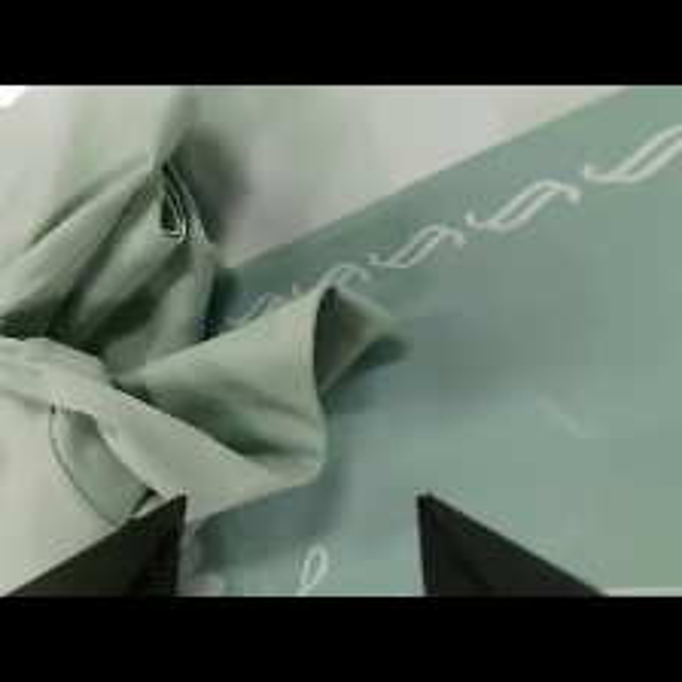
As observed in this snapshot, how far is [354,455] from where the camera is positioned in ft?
0.81

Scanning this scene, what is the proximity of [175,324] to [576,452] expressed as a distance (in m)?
0.16

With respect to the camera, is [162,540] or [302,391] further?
[302,391]

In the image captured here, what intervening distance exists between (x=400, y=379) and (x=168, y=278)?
0.10m

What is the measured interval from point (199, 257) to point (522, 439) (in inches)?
5.34

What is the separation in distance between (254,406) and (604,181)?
0.14 metres

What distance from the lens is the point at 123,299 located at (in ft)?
0.92

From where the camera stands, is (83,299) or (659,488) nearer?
(659,488)

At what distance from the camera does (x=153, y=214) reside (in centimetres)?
26.1

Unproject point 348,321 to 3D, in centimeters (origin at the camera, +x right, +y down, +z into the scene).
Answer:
(1.7, -1.9, 23.2)

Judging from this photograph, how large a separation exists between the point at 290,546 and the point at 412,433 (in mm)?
76

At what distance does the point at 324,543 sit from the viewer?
0.870 feet

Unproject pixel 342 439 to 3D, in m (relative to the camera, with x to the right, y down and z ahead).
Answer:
(0.017, 0.022, 0.250)

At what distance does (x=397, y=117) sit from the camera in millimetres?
213

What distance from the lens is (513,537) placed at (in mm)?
219

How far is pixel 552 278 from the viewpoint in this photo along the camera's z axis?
0.20 meters

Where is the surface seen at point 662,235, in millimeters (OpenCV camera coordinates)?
(93, -36, 178)

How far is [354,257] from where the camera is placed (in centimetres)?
23.1

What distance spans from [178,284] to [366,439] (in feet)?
0.32

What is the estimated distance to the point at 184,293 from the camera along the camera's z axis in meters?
0.27
